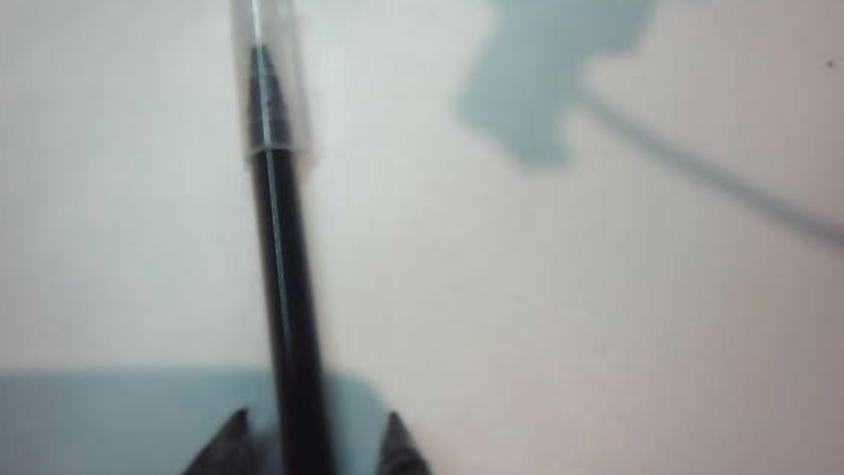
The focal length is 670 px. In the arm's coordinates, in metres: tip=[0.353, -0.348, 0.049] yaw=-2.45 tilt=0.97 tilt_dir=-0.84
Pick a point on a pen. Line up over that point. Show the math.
Pen: at (284, 276)
Going straight down, the gripper lands at: (322, 446)
Error right in the image ≈ -0.008 m
Error up in the image ≈ 0.025 m
Image right, in the arm's axes = (cos(yaw), sin(yaw)) = (cos(-2.45), sin(-2.45)) = (-0.770, -0.638)
Image up, in the arm's axes = (-sin(yaw), cos(yaw)) = (0.638, -0.770)
Move = error right × image right + error up × image up = -0.008 × (-0.770, -0.638) + 0.025 × (0.638, -0.770) = (0.022, -0.014) m
New position = tip + move = (0.353, -0.348) + (0.022, -0.014) = (0.375, -0.362) m
Distance to move = √(0.022² + (-0.014)²) = 0.026 m
Lined up before moving (within 0.02 m)? 0.026 ≥ 0.02, so no
